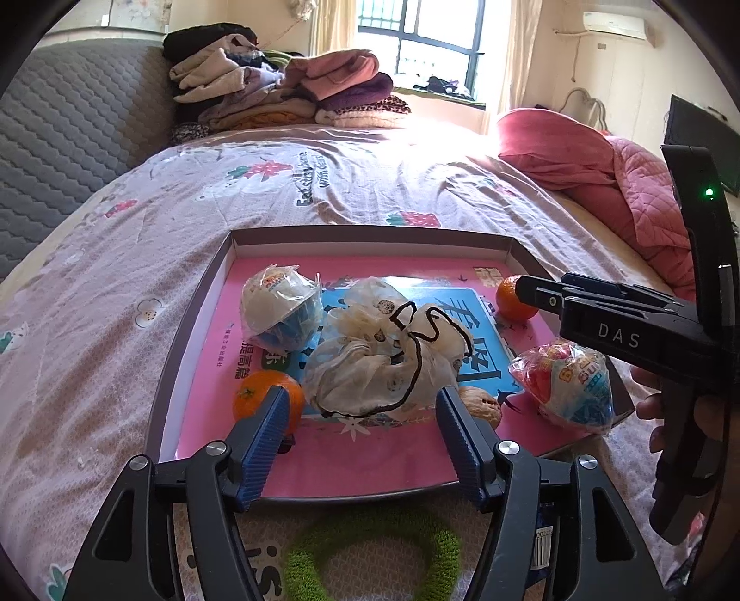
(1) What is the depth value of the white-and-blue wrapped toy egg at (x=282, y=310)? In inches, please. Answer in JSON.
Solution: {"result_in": 5.4}
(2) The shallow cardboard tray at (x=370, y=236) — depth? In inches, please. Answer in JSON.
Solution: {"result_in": 10.5}
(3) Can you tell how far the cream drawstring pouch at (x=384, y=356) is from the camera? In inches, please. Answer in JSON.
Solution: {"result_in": 5.9}
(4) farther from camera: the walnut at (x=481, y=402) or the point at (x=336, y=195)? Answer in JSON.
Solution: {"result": "point at (x=336, y=195)"}
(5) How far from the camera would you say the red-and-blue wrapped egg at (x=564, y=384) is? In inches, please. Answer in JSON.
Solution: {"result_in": 5.1}
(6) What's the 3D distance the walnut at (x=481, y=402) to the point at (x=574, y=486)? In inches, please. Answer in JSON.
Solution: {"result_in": 3.2}
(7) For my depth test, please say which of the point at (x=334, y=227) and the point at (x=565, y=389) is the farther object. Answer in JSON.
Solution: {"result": "point at (x=334, y=227)"}
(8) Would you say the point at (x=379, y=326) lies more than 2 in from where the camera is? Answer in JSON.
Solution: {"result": true}
